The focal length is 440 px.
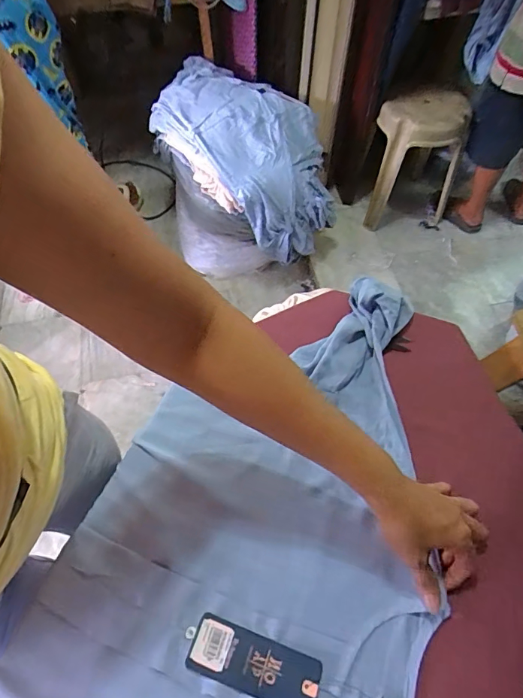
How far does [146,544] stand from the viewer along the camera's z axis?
468mm

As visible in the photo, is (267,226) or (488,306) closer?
(267,226)

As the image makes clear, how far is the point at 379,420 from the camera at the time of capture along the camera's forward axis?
0.519 metres

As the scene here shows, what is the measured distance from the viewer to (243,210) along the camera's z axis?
4.560 ft

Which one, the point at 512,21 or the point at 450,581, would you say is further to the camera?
the point at 512,21

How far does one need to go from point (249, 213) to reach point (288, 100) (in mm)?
380

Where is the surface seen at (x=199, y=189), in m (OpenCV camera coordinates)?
(-0.207, -0.531, 1.453)

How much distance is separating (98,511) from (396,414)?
1.194 feet

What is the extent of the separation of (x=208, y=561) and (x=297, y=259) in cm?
136.3

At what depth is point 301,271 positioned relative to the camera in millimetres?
1721

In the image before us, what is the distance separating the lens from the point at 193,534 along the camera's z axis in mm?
469

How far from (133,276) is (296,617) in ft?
1.184

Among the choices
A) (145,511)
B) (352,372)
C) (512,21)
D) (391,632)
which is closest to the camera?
(391,632)

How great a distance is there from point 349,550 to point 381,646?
0.278ft

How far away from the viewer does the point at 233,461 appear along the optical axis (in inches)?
20.34

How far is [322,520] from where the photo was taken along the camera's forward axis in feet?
1.549

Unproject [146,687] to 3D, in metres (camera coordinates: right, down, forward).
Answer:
(-0.106, 0.312, 0.402)

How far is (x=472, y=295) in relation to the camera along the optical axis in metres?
1.693

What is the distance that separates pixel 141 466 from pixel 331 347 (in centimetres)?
27.5

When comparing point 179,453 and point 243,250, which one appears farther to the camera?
point 243,250

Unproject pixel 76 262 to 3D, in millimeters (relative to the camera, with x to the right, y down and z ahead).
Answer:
(-106, -49, 249)

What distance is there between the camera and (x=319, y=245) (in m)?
1.797

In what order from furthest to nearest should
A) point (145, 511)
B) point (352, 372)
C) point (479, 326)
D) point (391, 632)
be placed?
point (479, 326), point (352, 372), point (145, 511), point (391, 632)
